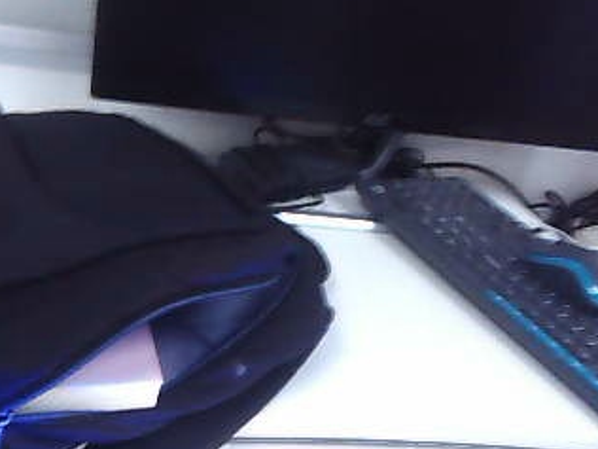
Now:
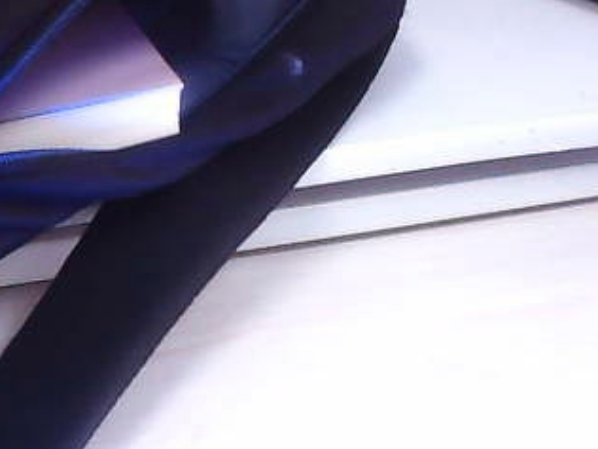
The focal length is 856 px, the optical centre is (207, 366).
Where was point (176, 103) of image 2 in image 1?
[158, 388]
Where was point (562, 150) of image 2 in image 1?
[421, 440]
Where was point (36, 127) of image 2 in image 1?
[67, 395]
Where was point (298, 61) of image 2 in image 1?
[242, 366]
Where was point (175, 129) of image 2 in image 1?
[152, 404]
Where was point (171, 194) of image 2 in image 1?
[144, 439]
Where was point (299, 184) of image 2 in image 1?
[234, 436]
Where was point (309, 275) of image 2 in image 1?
out of view
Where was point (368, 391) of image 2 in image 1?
out of view
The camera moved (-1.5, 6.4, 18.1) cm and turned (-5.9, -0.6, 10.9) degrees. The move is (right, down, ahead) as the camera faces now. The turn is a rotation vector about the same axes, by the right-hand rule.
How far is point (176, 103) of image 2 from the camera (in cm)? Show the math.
Same point in image 1: (158, 388)
Lens distortion: small
Corrected for the turn = (158, 388) rotated by (5.9, 0.6, -10.9) degrees = (164, 308)
Shift in y = 308 - 103 = 205 px
Pixels from centre = 308 - 366 = -58 px
Depth = (focal length · move down - pixels from centre · move ahead) / shift = (856 · 6.4 - (-58) · 18.1) / 205 = (5478.4 - (-1049.8)) / 205 = 6528.2 / 205 = 31.8 cm
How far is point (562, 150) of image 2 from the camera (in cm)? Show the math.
Same point in image 1: (421, 440)
Lens distortion: small
Corrected for the turn = (421, 440) rotated by (5.9, 0.6, -10.9) degrees = (432, 310)
Shift in y = 310 - 150 = 160 px
Pixels from centre = 310 - 366 = -56 px
Depth = (focal length · move down - pixels from centre · move ahead) / shift = (856 · 6.4 - (-56) · 18.1) / 160 = (5478.4 - (-1013.6)) / 160 = 6492 / 160 = 40.6 cm
